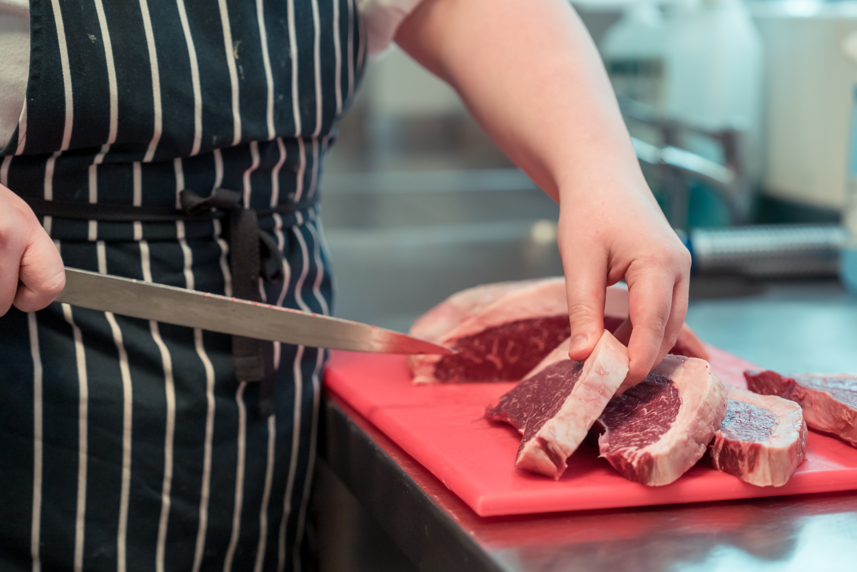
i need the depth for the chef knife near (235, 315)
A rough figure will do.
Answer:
905 mm.
